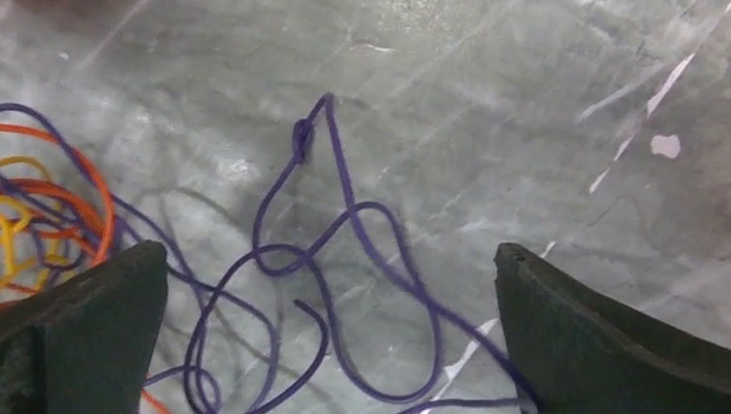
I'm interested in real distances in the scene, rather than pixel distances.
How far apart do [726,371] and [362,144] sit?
110 mm

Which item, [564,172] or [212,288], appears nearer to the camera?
[564,172]

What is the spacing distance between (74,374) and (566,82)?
129 millimetres

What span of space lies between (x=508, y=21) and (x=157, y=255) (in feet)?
0.344

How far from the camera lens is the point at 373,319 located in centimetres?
17.8

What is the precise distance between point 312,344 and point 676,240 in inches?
4.16

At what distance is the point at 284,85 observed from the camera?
16.7cm

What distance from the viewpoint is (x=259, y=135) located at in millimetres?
171

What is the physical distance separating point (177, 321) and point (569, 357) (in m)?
0.129

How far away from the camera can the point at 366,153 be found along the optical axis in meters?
0.167

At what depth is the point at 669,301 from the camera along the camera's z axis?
0.534 ft

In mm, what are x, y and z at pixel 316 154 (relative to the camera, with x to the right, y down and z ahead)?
(-14, -15, 170)

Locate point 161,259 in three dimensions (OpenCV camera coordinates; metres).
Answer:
(-0.049, 0.012, 0.143)

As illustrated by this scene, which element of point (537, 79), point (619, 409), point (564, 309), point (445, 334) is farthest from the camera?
point (445, 334)

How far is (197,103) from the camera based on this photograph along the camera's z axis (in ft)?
0.565

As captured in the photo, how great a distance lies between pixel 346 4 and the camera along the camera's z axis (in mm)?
159

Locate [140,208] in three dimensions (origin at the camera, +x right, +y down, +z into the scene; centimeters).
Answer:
(-6.9, 0.0, 18.3)

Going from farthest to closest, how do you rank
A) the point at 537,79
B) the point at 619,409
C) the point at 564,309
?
the point at 537,79, the point at 564,309, the point at 619,409

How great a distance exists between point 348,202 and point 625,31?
85 millimetres

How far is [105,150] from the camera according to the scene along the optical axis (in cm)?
18.0

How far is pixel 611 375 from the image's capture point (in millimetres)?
84

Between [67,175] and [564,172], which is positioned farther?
[67,175]

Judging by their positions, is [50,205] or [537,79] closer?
[537,79]
